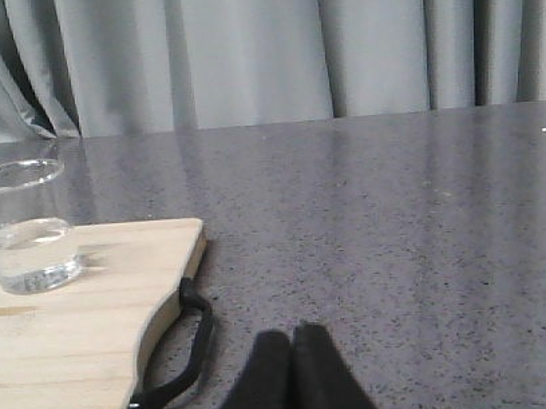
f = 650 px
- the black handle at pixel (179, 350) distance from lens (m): 0.322
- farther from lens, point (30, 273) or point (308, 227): point (308, 227)
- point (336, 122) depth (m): 0.729
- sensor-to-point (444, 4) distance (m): 0.702
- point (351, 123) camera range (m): 0.723
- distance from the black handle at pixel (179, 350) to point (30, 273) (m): 0.096
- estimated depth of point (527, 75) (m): 0.742
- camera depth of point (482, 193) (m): 0.483
